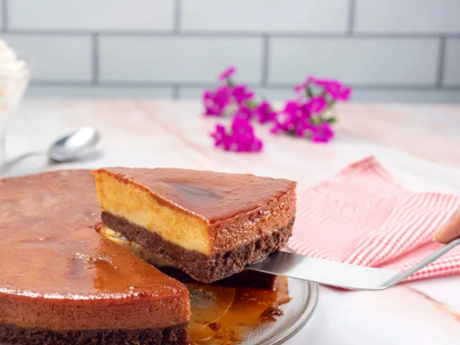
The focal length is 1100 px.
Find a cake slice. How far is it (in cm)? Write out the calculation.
Pixel: (198, 216)
Edge pixels: (100, 200), (290, 230)
Size in pixels = √((290 - 100)² + (230 - 200)²) = 192 px
True size ≈ 13.0 cm
Distance = focal length × true size / size in pixels = 1100 × 13.0 / 192 = 74.5 cm
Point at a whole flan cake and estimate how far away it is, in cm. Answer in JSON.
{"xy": [36, 271], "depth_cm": 70.1}
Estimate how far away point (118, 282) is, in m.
0.69
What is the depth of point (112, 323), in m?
0.68
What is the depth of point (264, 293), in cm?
74.6
